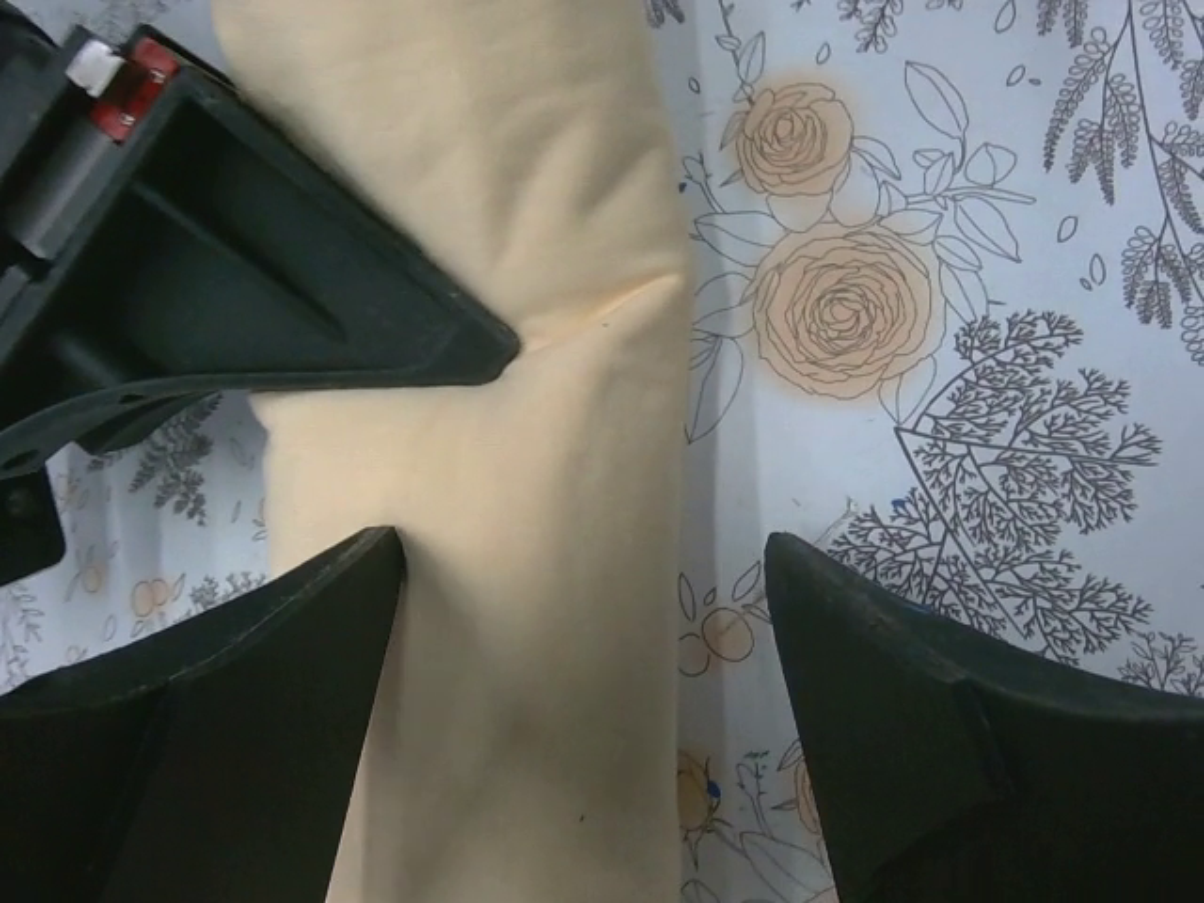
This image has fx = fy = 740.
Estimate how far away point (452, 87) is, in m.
0.14
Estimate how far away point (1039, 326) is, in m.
0.15
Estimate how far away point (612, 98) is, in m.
0.14
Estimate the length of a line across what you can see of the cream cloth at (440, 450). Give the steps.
Real size ~ 9.6 cm
Endpoints: (266, 469), (680, 425)
Size in pixels = sqrt((680 - 266)**2 + (469 - 425)**2) = 416 px
